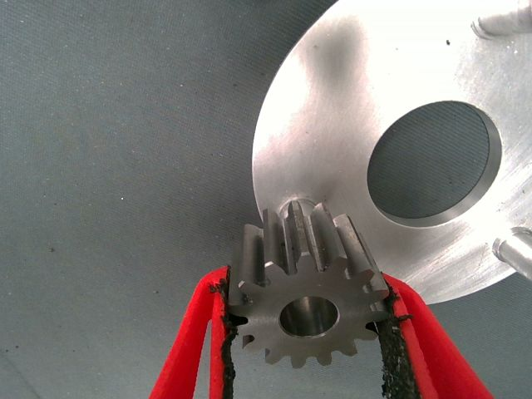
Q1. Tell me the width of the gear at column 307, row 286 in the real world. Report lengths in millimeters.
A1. 36

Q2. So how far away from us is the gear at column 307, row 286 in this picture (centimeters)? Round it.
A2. 8

